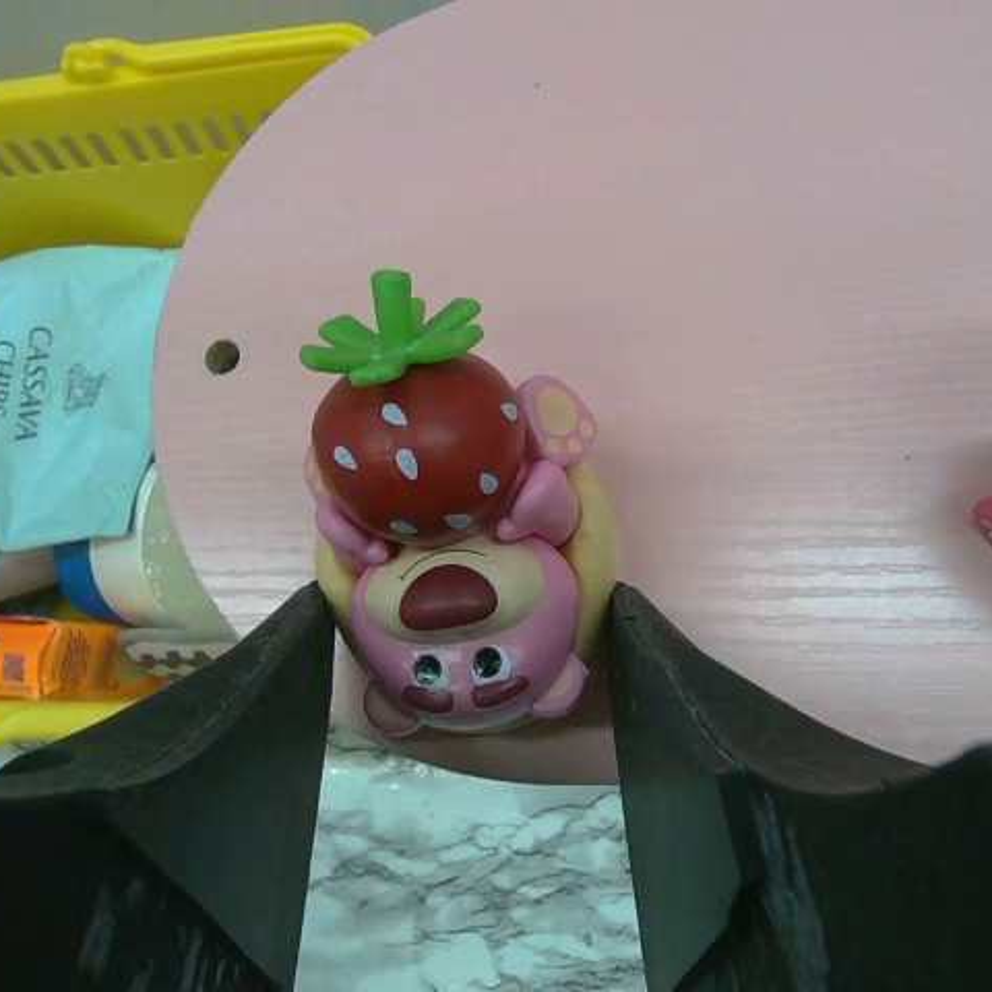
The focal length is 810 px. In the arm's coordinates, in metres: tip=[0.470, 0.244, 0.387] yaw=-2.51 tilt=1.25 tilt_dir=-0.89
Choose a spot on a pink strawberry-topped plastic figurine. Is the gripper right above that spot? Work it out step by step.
Pink strawberry-topped plastic figurine: pixel (449, 528)
Where the gripper would land: (472, 607)
Error right in the picture ≈ 0.003 m
Error up in the picture ≈ 0.003 m
Picture right, in the arm's axes = (cos(yaw), sin(yaw)) = (cos(-2.51), sin(-2.51)) = (-0.807, -0.590)
Picture up, in the arm's axes = (-sin(yaw), cos(yaw)) = (0.590, -0.807)
Move = error right × picture right + error up × picture up = 0.003 × (-0.807, -0.590) + 0.003 × (0.590, -0.807) = (-0.001, -0.004) m
Target = tip + move = (0.470, 0.244) + (-0.001, -0.004) = (0.469, 0.240) m
Distance to move = √((-0.001)² + (-0.004)²) = 0.004 m
Lined up (within 0.02 m)? 0.004 < 0.02, so yes
